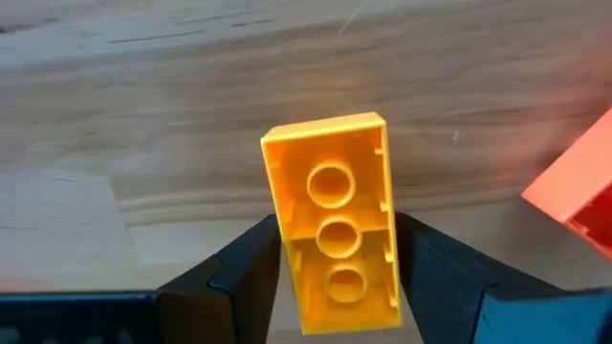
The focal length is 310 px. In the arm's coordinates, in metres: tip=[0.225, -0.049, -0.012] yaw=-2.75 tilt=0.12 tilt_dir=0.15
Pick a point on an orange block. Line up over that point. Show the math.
Orange block: at (326, 154)
Spot straight below the gripper: (340, 226)
Gap right in the image: about -0.005 m
Gap up in the image: about 0.029 m
Image right, in the arm's axes = (cos(yaw), sin(yaw)) = (cos(-2.75), sin(-2.75)) = (-0.924, -0.382)
Image up, in the arm's axes = (-sin(yaw), cos(yaw)) = (0.382, -0.924)
Move = gap right * image right + gap up * image up = -0.005 * (-0.924, -0.382) + 0.029 * (0.382, -0.924) = (0.016, -0.025) m
Goal = tip + move = (0.225, -0.049) + (0.016, -0.025) = (0.241, -0.074) m
Distance to move = sqrt(0.016^2 + (-0.025)^2) = 0.030 m
Lined up to begin with (within 0.02 m)? 0.030 >= 0.02, so no
